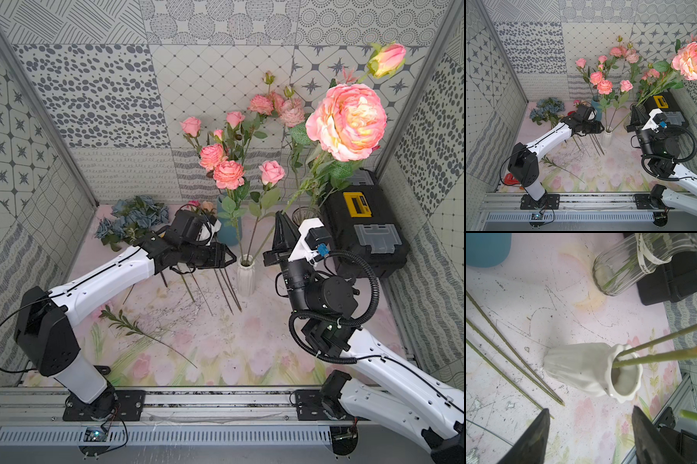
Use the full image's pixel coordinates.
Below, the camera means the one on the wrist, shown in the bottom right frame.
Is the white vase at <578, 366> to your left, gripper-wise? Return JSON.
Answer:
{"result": true}
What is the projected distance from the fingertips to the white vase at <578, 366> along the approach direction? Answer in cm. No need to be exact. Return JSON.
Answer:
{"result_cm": 6}
